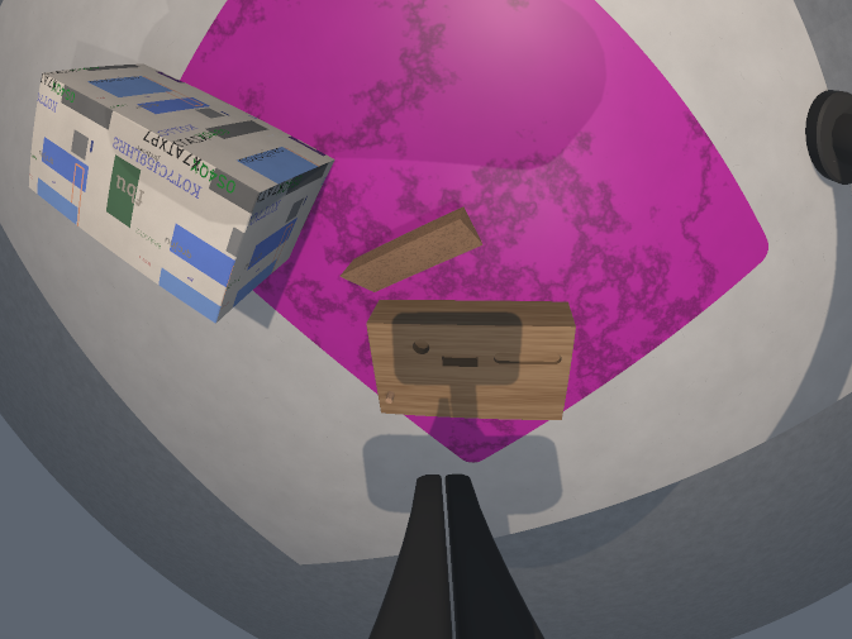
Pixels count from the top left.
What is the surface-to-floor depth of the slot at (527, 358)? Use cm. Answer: 0.5 centimeters
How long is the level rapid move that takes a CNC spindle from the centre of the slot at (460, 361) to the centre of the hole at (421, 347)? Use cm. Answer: 3.7 centimeters
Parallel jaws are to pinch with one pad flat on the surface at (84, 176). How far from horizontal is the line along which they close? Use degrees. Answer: 90°
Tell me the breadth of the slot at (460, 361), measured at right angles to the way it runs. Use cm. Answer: 1.1 centimeters
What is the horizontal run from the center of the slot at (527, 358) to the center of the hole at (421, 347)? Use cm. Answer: 9.4 centimeters
